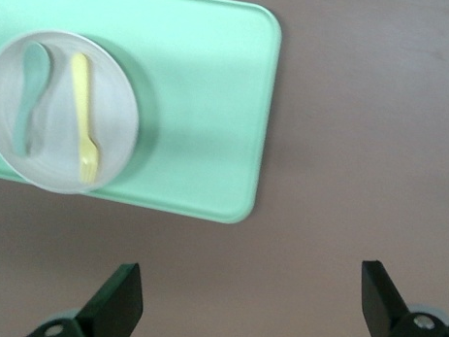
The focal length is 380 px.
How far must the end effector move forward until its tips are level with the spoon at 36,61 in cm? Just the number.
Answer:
29.6
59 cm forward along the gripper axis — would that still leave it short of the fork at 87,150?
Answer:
no
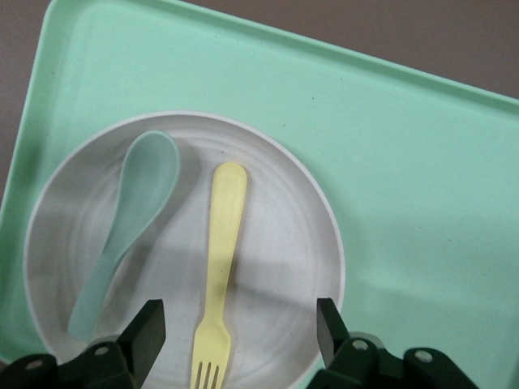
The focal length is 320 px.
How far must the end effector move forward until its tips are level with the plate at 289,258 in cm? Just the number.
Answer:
4.9
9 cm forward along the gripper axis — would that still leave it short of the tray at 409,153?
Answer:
no
